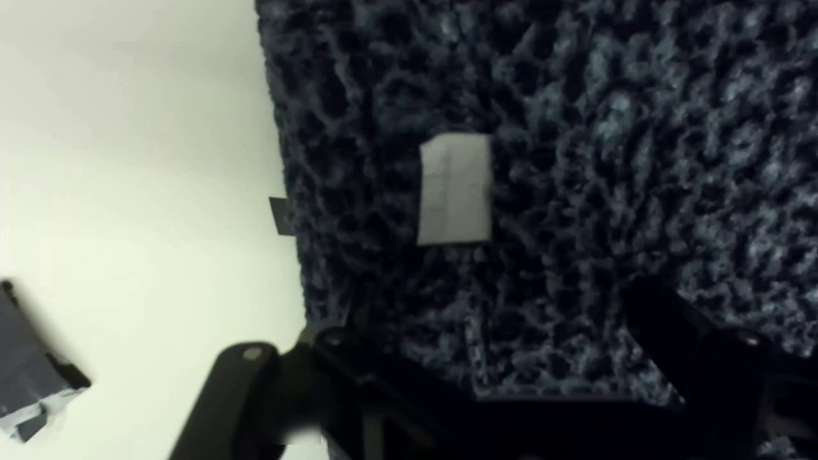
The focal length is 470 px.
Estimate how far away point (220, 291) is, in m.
0.222
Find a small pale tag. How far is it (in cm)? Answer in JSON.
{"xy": [455, 188], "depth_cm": 13.9}
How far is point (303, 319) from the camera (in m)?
0.230
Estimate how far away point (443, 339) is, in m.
0.154
